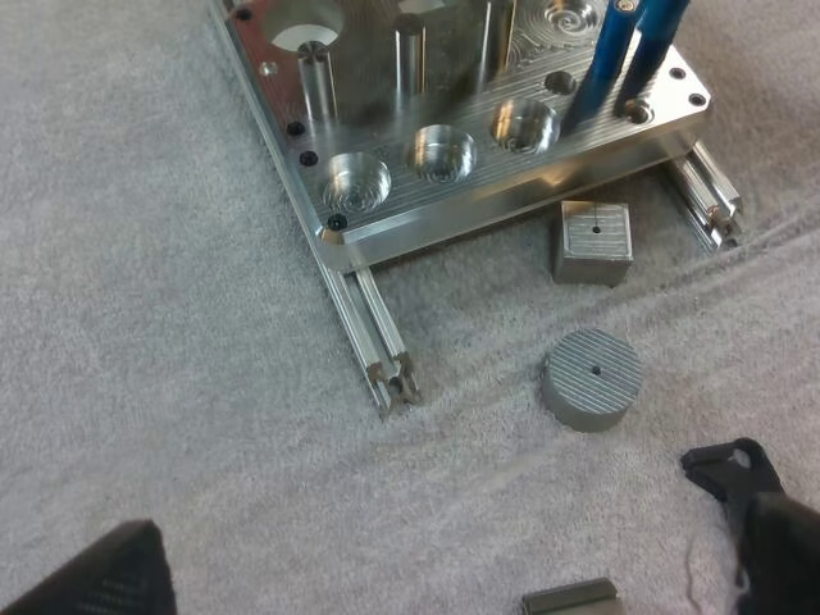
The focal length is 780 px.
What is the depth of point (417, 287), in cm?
46.1
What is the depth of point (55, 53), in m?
0.54
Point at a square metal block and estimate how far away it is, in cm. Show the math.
Position in the image: (593, 233)
Endpoints: (593, 203), (593, 283)
Apparent size = 283 - 203 = 80 px
Real size ≈ 4.7 cm
Distance from the camera = focal length * real size / apparent size = 780 * 4.7 / 80 = 45.8 cm
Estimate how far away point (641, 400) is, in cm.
43.3
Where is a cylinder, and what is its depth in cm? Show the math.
Position in the image: (314, 57)
Endpoints: (311, 41), (323, 120)
Apparent size = sqrt((323 - 311)^2 + (120 - 41)^2) = 80 px
Real size ≈ 4.5 cm
Distance from the camera = focal length * real size / apparent size = 780 * 4.5 / 80 = 43.9 cm
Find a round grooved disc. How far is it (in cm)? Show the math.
Position in the image: (593, 377)
Endpoints: (569, 424), (612, 337)
Apparent size = sqrt((612 - 569)^2 + (424 - 337)^2) = 97 px
Real size ≈ 5.2 cm
Distance from the camera = focal length * real size / apparent size = 780 * 5.2 / 97 = 41.8 cm
